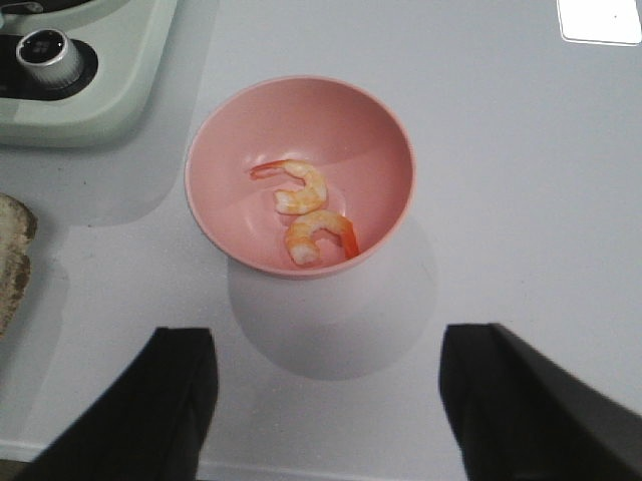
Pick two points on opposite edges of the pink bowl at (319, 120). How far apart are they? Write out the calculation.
Actual size ≈ 13.3 cm
Edges: (194, 140), (407, 211)
Size in the image = √((407 - 194)² + (211 - 140)²) = 225 px
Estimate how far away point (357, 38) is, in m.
0.408
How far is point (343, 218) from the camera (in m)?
0.321
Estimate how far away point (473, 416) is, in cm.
9.1
